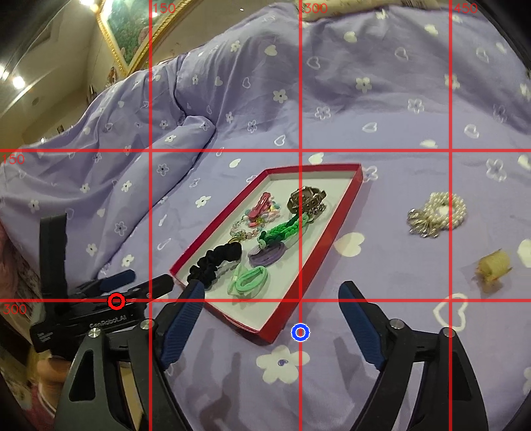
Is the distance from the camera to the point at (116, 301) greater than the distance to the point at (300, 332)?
No.

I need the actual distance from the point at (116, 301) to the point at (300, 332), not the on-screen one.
16.4 cm.

